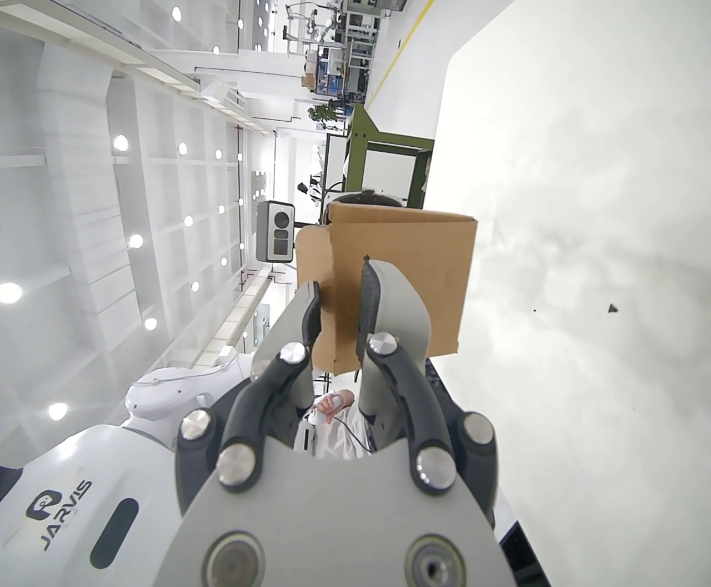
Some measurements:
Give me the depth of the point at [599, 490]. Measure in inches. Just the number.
8
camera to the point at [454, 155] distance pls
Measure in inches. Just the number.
19
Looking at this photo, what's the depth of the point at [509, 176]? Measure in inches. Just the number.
13
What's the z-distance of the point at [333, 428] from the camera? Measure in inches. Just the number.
36
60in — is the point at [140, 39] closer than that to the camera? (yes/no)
No
